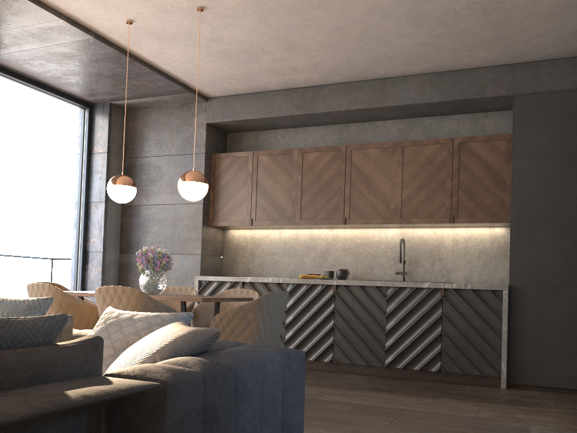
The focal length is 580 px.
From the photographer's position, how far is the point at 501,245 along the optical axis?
5.93 metres

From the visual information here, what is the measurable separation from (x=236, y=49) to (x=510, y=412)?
3927 mm

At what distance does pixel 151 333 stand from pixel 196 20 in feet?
10.9

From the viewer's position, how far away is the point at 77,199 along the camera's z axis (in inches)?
278

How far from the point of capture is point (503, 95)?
5.65 m

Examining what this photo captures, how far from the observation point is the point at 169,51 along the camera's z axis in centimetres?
572

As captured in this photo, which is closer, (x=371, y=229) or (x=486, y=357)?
(x=486, y=357)

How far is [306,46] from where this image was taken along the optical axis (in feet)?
17.9

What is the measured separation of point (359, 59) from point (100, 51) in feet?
8.03

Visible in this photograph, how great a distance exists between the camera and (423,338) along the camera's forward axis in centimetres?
558

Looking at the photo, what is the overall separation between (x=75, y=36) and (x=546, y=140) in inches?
171

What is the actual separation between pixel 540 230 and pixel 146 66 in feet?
13.5

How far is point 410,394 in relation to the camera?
4.75 m

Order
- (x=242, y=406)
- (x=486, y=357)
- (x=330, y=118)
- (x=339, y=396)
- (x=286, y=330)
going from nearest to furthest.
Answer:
(x=242, y=406)
(x=339, y=396)
(x=486, y=357)
(x=286, y=330)
(x=330, y=118)

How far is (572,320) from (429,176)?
1.93 metres

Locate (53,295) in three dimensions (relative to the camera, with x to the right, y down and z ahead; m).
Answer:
(-1.60, 0.54, 3.98)

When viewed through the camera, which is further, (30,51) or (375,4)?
(30,51)

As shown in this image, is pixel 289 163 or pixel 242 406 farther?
pixel 289 163

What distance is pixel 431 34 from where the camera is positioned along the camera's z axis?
201 inches

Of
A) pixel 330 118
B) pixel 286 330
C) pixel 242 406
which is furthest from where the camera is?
pixel 330 118

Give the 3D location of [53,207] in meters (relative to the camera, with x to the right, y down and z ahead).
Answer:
(-2.67, -0.10, 6.73)

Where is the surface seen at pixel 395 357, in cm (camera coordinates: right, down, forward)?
(105, 138, 564)

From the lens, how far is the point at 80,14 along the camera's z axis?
502 cm
